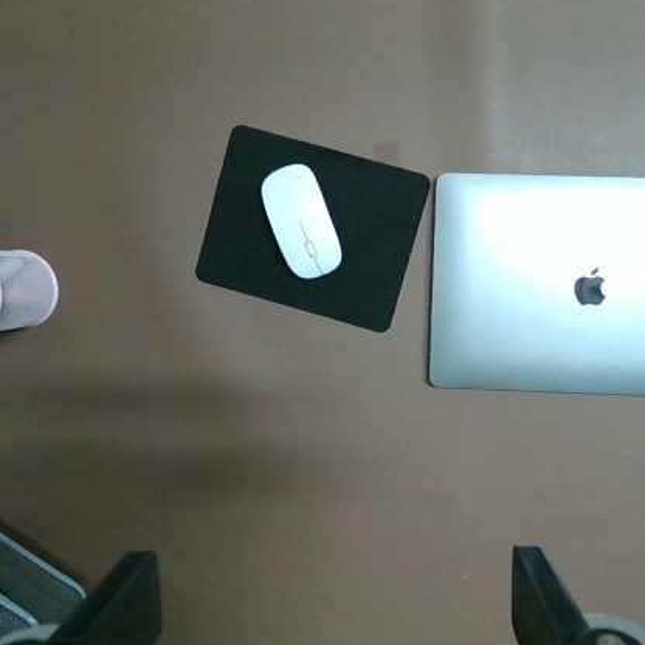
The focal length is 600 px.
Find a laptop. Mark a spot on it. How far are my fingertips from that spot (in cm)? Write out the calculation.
Where the fingertips would meet: pixel (339, 560), depth ≈ 16.4 cm
Laptop: pixel (580, 284), depth ≈ 58.5 cm
Forward = object depth - fingertip depth = 58.5 - 16.4 = 42.1 cm
Right of the fingertips ≈ 20.9 cm
Down from the fingertips ≈ -11.0 cm
Straight-line distance = √(forward² + right² + down²) = √(42.1² + 20.9² + (-11.0)²) = 48.3 cm
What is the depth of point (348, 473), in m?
0.627
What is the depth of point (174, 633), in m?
0.657
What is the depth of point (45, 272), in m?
0.622
